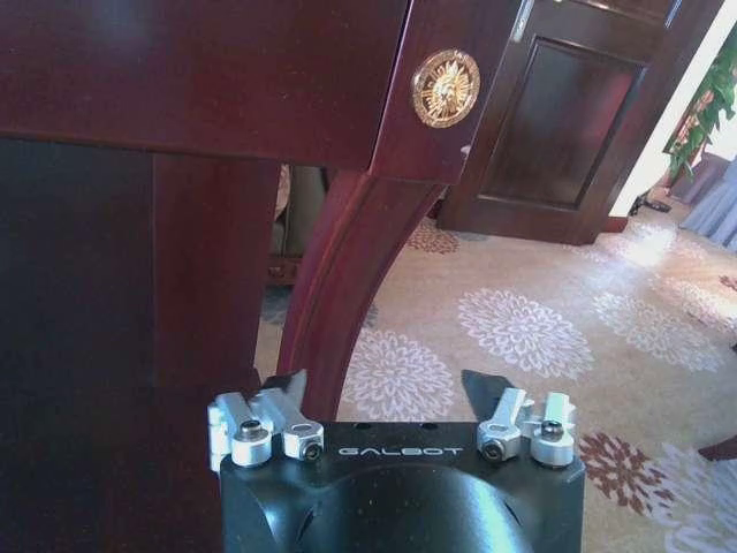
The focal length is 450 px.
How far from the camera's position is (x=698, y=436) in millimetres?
1188

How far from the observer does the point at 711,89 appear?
248.1 centimetres

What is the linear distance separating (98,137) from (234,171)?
0.482 metres

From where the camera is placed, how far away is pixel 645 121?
190.7 cm

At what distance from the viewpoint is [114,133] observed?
0.692 feet

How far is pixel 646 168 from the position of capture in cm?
246.8

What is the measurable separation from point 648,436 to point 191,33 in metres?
1.337

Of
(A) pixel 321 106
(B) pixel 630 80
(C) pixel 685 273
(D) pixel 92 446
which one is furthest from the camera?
(C) pixel 685 273

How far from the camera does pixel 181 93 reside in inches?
8.34

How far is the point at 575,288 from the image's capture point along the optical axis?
69.88 inches

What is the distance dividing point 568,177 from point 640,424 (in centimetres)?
117.1

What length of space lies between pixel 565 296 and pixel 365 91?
64.77 inches

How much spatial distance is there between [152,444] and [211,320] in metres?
0.226

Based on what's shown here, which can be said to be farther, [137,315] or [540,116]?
[540,116]

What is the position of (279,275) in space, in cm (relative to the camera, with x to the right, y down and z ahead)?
(-22.4, -1.0, 118.8)

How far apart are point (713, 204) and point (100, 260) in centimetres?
340.6

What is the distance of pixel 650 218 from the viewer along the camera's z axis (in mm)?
2933

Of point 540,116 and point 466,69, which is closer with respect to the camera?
point 466,69

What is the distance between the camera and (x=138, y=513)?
2.156 feet

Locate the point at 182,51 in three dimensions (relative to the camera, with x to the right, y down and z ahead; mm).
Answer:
(-82, -103, 202)

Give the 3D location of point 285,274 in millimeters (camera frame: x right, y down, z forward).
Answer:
(-210, -13, 1193)

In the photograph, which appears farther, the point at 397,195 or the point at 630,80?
the point at 630,80

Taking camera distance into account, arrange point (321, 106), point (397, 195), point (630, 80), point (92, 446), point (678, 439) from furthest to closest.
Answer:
point (630, 80), point (678, 439), point (92, 446), point (397, 195), point (321, 106)
